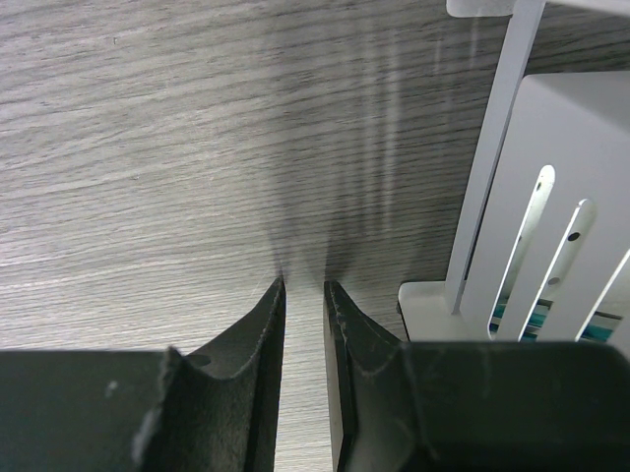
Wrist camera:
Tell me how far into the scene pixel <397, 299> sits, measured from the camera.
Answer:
6.2 inches
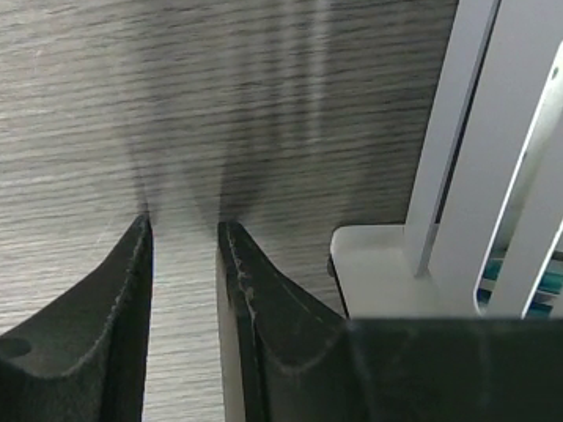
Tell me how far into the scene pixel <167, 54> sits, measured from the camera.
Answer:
4.8 inches
